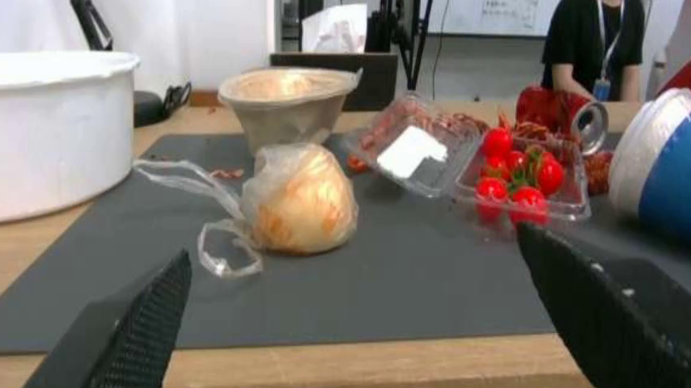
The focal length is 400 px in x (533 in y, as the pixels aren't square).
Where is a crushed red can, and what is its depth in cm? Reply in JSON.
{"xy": [568, 114], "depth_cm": 51.8}
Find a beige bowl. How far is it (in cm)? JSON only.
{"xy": [282, 106], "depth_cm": 39.8}
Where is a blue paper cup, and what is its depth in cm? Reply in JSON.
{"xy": [659, 160], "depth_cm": 30.7}
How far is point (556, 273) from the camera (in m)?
0.100
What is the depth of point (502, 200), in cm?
30.5
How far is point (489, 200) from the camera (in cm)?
31.1
